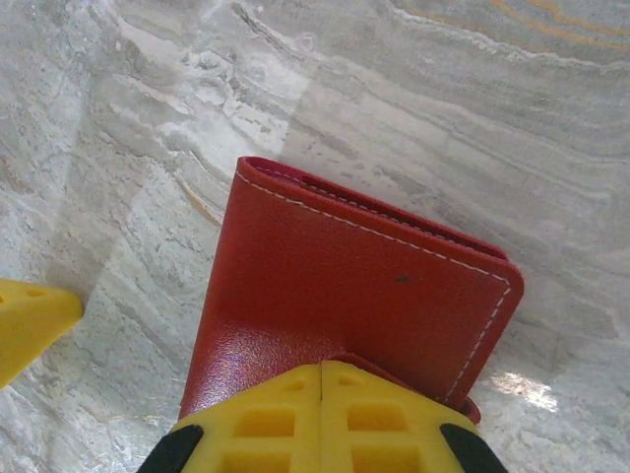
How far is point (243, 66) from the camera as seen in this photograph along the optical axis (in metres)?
0.110

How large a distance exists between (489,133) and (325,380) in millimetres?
68

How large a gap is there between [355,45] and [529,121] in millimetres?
46

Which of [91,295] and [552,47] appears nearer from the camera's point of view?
[552,47]

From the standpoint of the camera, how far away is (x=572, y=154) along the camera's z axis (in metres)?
0.086

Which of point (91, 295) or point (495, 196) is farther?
point (91, 295)

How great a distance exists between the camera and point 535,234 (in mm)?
91

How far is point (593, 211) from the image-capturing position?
0.086 m

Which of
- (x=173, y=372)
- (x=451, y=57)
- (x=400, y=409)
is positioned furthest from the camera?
(x=173, y=372)

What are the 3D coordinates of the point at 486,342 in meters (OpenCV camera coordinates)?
(0.040, 0.024, 0.089)

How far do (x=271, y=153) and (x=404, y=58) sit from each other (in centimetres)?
4.4

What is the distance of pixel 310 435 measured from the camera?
6.2cm

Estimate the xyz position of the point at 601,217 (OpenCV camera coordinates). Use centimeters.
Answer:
(6.4, -0.4, 8.6)

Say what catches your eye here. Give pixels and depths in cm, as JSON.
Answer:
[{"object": "wallet", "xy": [354, 286], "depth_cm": 9.3}]

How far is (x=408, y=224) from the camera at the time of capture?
0.097 metres

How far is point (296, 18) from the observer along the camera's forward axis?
102 millimetres

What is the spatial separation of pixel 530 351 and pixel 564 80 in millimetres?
65

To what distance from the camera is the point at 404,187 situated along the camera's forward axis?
0.330 feet
